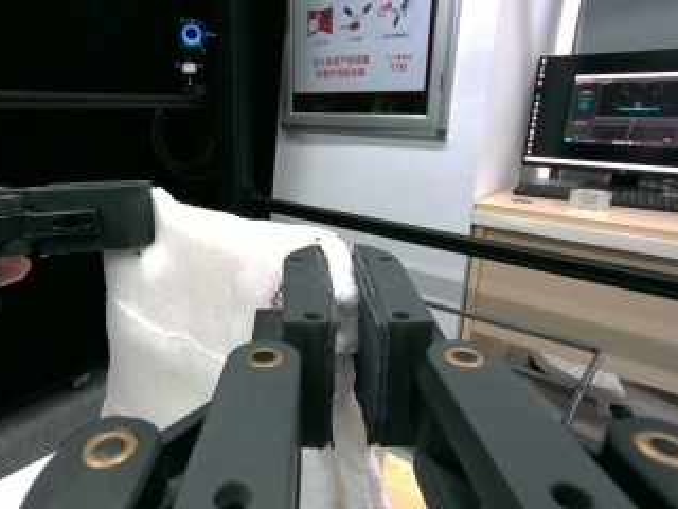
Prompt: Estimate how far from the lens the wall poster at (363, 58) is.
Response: 56.9 in

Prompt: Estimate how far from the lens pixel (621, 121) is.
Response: 57.1 in

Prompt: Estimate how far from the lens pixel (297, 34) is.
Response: 61.6 in

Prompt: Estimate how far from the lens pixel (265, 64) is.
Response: 56.1 in

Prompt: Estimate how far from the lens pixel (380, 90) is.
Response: 56.6 in

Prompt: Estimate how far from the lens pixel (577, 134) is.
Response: 60.2 in

